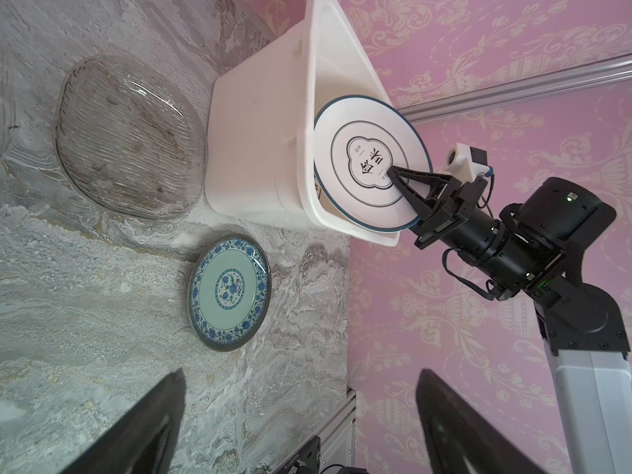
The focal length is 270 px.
### Which one is more distant from the lens: pixel <4, 64> or pixel <146, 266>?
pixel <146, 266>

### What's the distance from my viewpoint to pixel <58, 368> (cm)? Digits only.
21.8

### Depth to pixel <409, 80>, please. Answer in cm. Digits only.
62.9

### What's the depth of pixel <572, 160> in this frame (cm)? Digits only.
59.2

### Less than 10 cm between the lens and pixel <65, 105>?
no

### I want to know how far pixel <297, 211> is from the camera. Answer in cm. Digits only.
27.8

